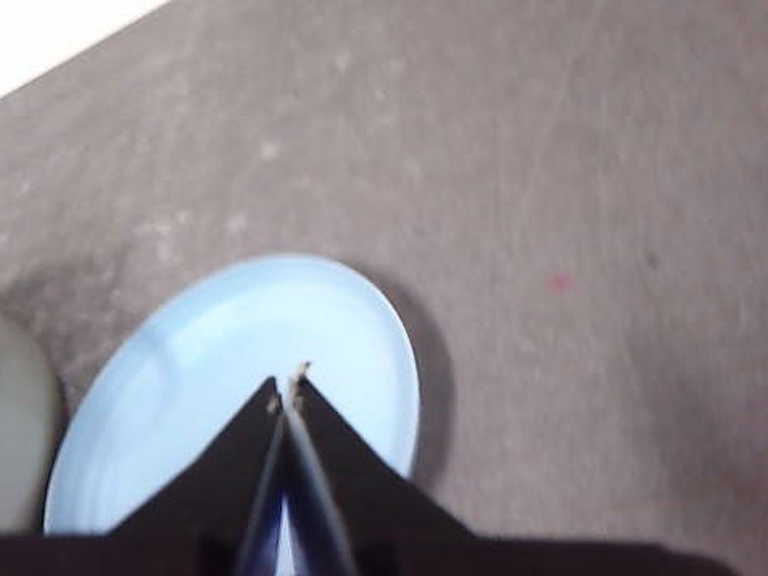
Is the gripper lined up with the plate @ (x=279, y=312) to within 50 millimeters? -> nope
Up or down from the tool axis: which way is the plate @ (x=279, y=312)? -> down
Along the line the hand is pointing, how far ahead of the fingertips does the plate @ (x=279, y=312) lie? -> 238 millimeters
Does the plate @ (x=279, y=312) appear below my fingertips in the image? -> nope
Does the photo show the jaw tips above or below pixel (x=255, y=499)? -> above
